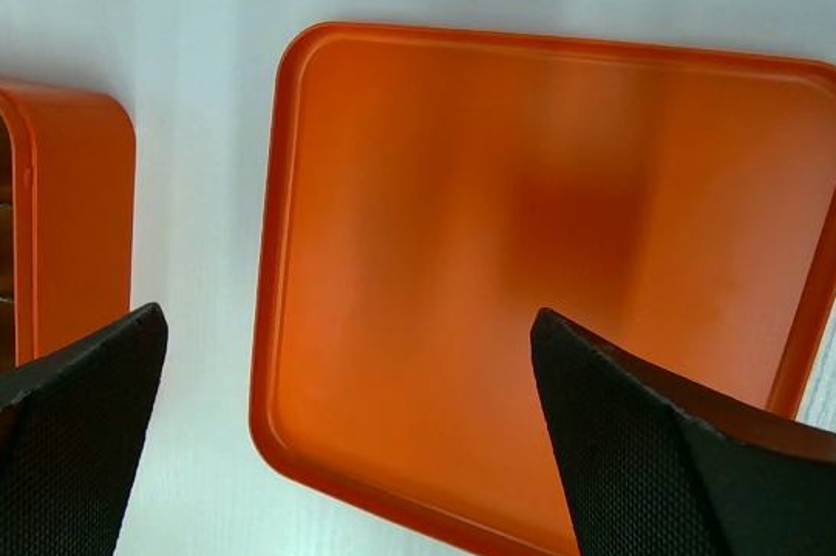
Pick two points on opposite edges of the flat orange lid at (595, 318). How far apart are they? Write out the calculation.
Actual span ≈ 19.5 cm
Edges: (258, 289), (819, 338)
Span in pixels = √((819 - 258)² + (338 - 289)²) = 563 px
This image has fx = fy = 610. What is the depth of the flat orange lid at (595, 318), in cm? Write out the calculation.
Distance from the camera = focal length × actual span / span in pixels = 610 × 19.5 / 563 = 21.1 cm
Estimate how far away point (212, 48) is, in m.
0.247
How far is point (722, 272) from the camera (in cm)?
18.5
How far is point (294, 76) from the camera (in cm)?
23.0
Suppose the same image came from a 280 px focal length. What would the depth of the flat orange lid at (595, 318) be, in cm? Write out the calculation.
Distance from the camera = focal length × actual span / span in pixels = 280 × 19.5 / 563 = 9.7 cm
